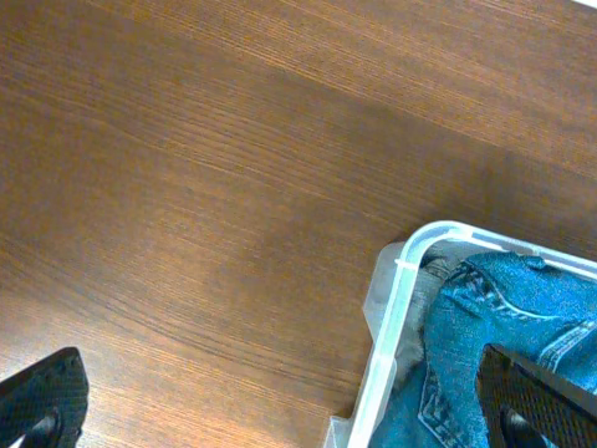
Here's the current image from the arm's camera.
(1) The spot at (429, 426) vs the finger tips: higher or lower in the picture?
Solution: Lower.
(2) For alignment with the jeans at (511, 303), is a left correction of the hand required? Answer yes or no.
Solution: no
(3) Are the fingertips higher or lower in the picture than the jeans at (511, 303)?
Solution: Lower.
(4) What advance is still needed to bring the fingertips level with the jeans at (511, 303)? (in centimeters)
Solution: Roughly 12.3 centimeters.
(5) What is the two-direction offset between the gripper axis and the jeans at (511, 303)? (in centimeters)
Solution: Right 13.5 centimeters, down 7.4 centimeters.
